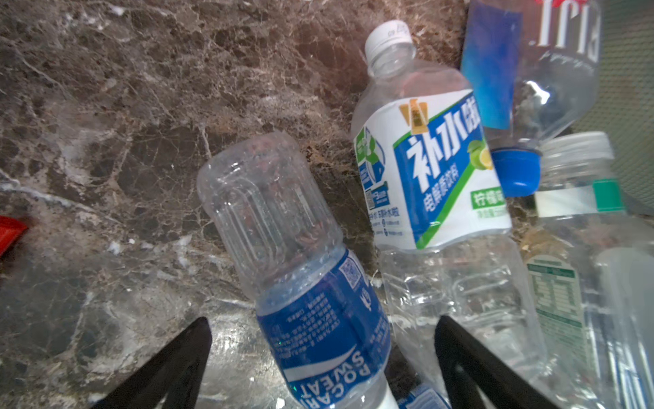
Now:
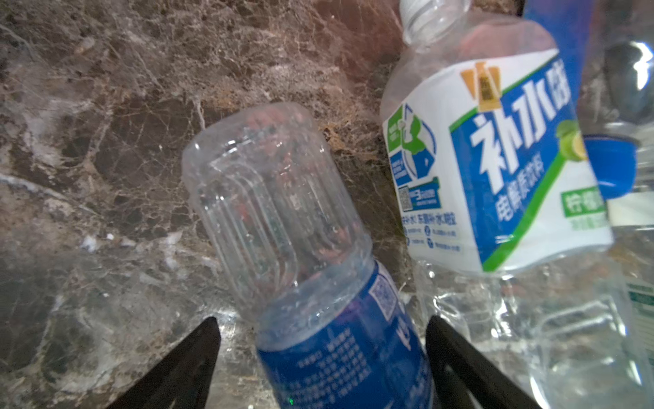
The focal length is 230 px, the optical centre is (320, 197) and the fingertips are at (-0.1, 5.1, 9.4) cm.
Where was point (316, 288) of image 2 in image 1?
[299, 265]
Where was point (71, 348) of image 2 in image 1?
[100, 336]
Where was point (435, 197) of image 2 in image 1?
[386, 196]
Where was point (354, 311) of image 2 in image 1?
[327, 281]
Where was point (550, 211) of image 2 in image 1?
[462, 204]
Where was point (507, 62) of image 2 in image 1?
[432, 99]
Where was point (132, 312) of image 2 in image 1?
[151, 303]
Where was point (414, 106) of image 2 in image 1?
[371, 129]
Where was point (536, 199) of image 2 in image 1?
[452, 196]
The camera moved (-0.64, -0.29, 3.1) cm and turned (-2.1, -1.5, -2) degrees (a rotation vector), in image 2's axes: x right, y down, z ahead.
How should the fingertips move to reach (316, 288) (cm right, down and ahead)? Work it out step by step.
Same point in image 1: (299, 265)
Lens distortion: small
With the camera's turn undone = (299, 265) rotated by (2.1, 1.5, 2) degrees = (303, 255)
Disparity in y = 255 - 288 = -33 px
Pixels from centre = 255 - 197 = 58 px
Depth = (focal length * move down - pixels from centre * move ahead) / disparity = (230 * (-0.29) - 58 * 3.1) / (-33) = (-66.7 - 179.8) / (-33) = -246.5 / (-33) = 7.5 cm
Right of the camera: about -0.1 cm
Down from the camera: about 2.8 cm
Offset = (right, down, depth) - fingertips = (-0.1, 2.8, 7.5) - (-0.1, 5.1, 9.4) = (0.0, -2.3, -1.9) cm
Between the fingers? no
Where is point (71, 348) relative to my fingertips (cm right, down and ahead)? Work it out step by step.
Same point in image 1: (100, 336)
Lens distortion: small
With the camera's turn undone = (100, 336) rotated by (2.1, 1.5, 2) degrees = (111, 314)
Disparity in x = 111 - 71 = 40 px
Pixels from centre = 111 - 320 = -209 px
Depth = (focal length * move right - pixels from centre * move ahead) / disparity = (230 * (-0.64) - (-209) * 3.1) / 40 = (-147.2 - (-647.9)) / 40 = 500.7 / 40 = 12.5 cm
Right of the camera: about -13.6 cm
Down from the camera: about 7.7 cm
Offset = (right, down, depth) - fingertips = (-13.6, 7.7, 12.5) - (-0.1, 5.1, 9.4) = (-13.5, 2.6, 3.1) cm
Between the fingers? no
